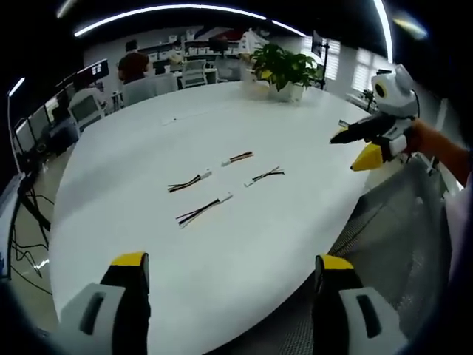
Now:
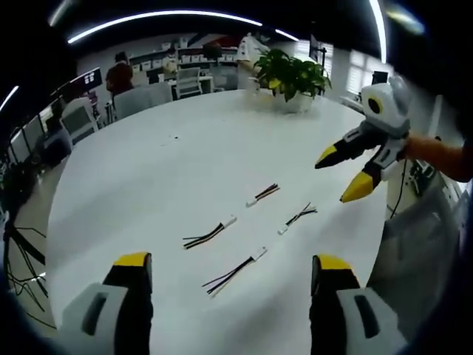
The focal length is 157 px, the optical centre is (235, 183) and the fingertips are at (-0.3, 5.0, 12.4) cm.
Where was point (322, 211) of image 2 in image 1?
[289, 173]
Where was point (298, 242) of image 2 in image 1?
[261, 193]
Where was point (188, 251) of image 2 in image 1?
[171, 193]
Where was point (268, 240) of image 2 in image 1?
[235, 189]
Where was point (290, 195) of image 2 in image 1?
[262, 160]
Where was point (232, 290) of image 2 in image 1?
[199, 223]
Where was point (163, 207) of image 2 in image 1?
[157, 167]
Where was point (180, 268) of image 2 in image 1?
[162, 205]
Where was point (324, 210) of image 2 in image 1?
[291, 173]
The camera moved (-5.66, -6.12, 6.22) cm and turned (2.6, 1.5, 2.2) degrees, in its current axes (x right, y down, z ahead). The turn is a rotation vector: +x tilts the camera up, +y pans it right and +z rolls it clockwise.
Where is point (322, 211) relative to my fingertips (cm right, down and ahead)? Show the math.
Same point in image 1: (289, 173)
Lens distortion: too large to triangulate
Depth by eye ≈ 25.7 cm
Right of the camera ≈ 16.3 cm
Down from the camera ≈ 5.2 cm
Offset = (right, down, depth) - fingertips = (16.3, 5.2, 25.7) - (-0.3, 5.0, 12.4) = (16.6, 0.2, 13.3) cm
Would the fingertips close on that exact spot? no
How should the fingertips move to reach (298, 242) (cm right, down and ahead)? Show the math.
Same point in image 1: (261, 193)
Lens distortion: too large to triangulate
Depth by eye ≈ 21.4 cm
Right of the camera ≈ 9.6 cm
Down from the camera ≈ 9.0 cm
Offset = (right, down, depth) - fingertips = (9.6, 9.0, 21.4) - (-0.3, 5.0, 12.4) = (9.9, 4.0, 9.0) cm
Would the fingertips close on that exact spot? no
